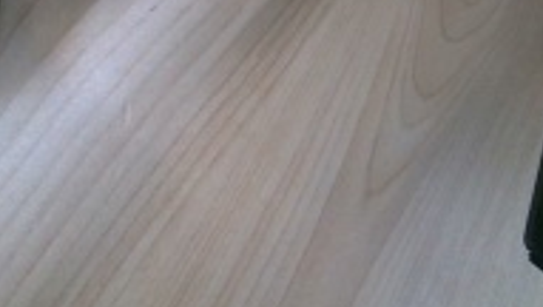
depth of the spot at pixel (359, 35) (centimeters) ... 23
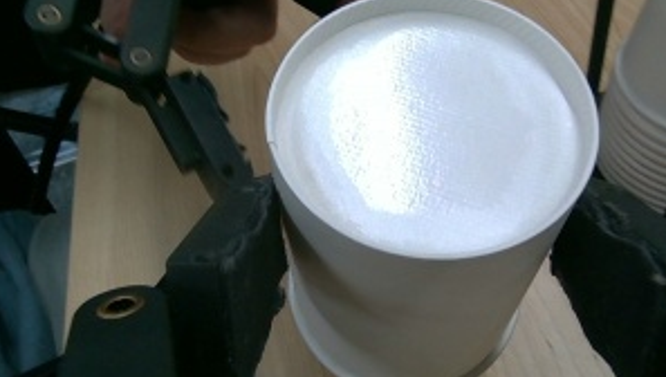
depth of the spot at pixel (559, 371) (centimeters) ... 18
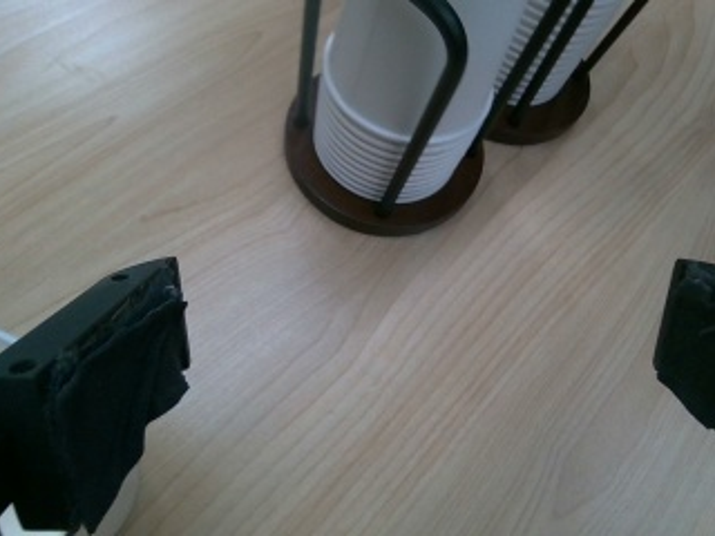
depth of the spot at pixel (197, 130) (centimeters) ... 25
